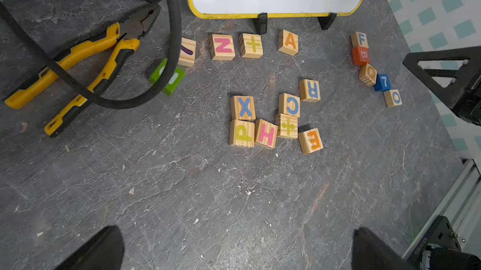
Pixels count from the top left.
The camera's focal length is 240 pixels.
[INFO] left/right shift for the sign block at <242, 108> (cm; count left as positive): -1.0
[INFO] left/right shift for the cube at <249, 41> (cm; count left as positive): -2.0
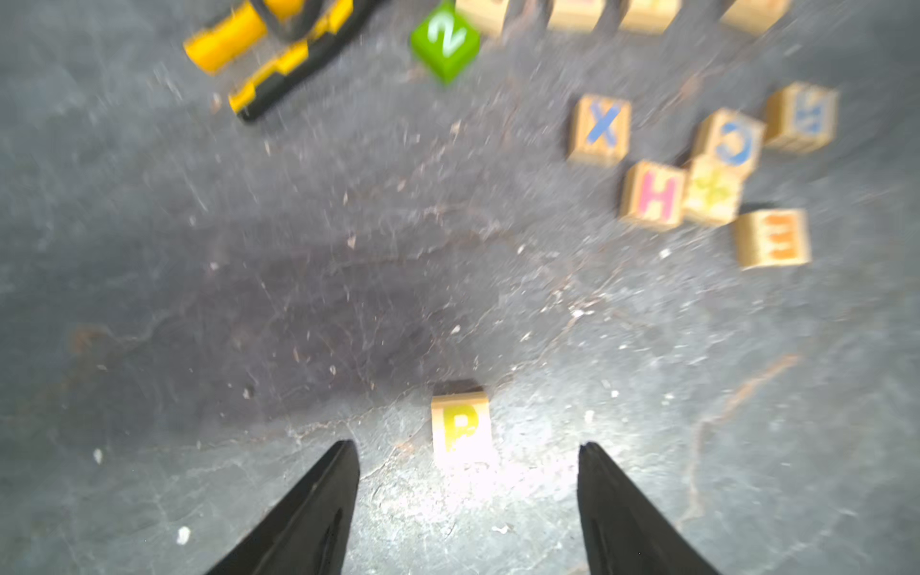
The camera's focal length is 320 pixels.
[INFO] left/right shift for the sign block at <800, 112> (cm; count left as positive): -20.4
[INFO] left/right shift for the cube at <599, 142> (cm; positive means left): -7.7
